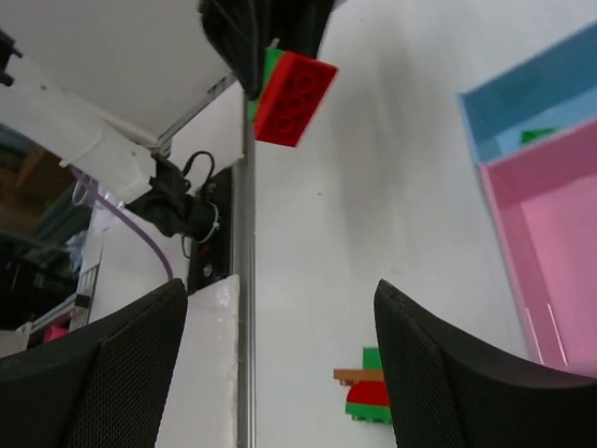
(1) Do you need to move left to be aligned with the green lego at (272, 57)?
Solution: yes
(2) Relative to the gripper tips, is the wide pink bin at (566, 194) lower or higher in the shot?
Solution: higher
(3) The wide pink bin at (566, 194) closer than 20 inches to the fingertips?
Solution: yes
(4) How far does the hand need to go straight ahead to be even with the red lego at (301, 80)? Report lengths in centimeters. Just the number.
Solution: 15.7
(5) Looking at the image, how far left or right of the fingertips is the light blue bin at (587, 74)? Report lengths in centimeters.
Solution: 23.4 right
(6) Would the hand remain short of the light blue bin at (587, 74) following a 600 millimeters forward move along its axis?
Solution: no
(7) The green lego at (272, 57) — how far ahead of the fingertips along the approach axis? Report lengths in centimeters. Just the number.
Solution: 18.1
